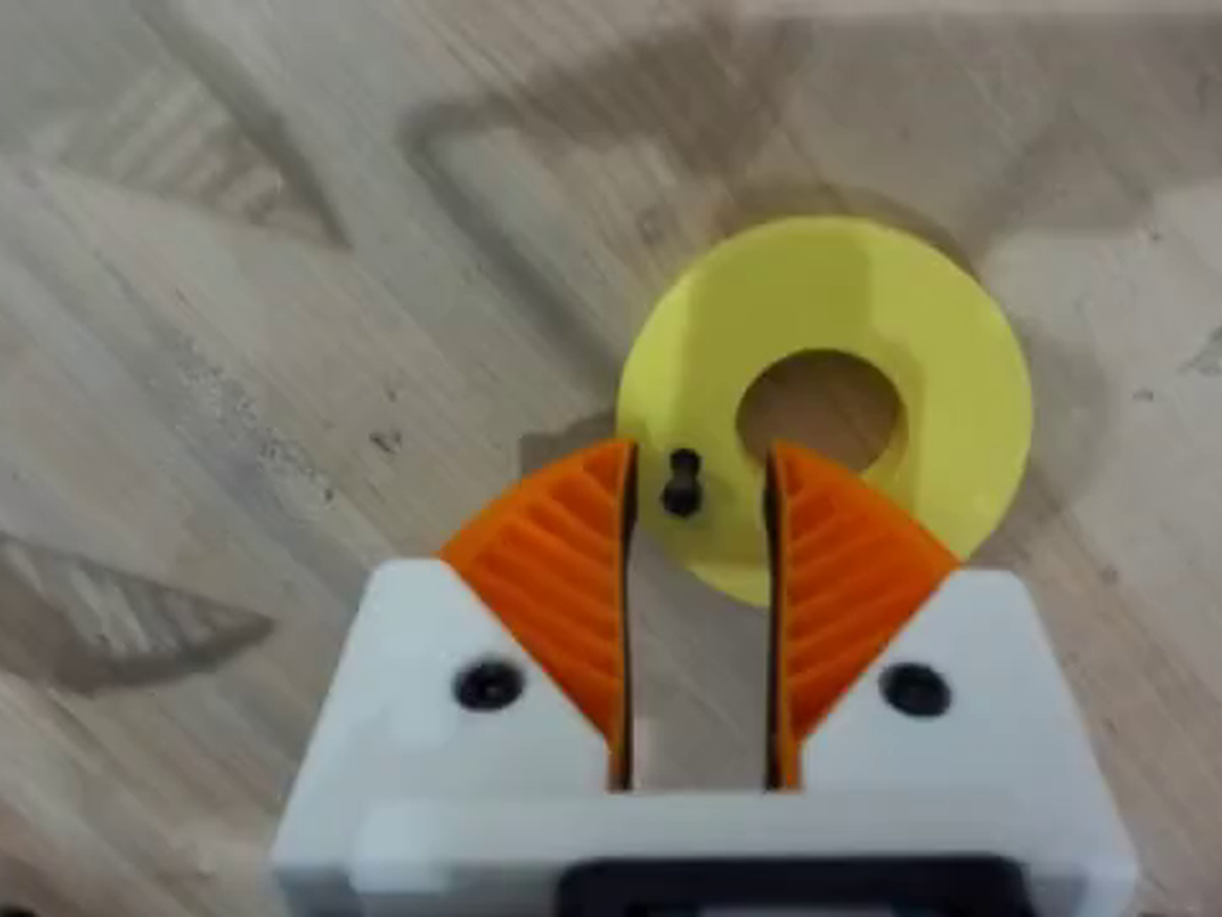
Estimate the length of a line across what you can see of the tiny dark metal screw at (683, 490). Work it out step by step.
True size: about 1.5 cm
Edge pixels: (676, 516), (694, 452)
Apparent size = sqrt((694 - 676)^2 + (516 - 452)^2) = 66 px
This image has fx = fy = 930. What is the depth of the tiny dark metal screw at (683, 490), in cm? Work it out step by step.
Distance from the camera = focal length * true size / apparent size = 930 * 1.5 / 66 = 21.1 cm
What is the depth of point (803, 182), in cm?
20.6
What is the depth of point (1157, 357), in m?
0.213
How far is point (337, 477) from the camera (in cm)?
23.1
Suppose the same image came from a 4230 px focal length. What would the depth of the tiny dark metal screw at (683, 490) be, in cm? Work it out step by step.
Distance from the camera = focal length * true size / apparent size = 4230 * 1.5 / 66 = 96.1 cm
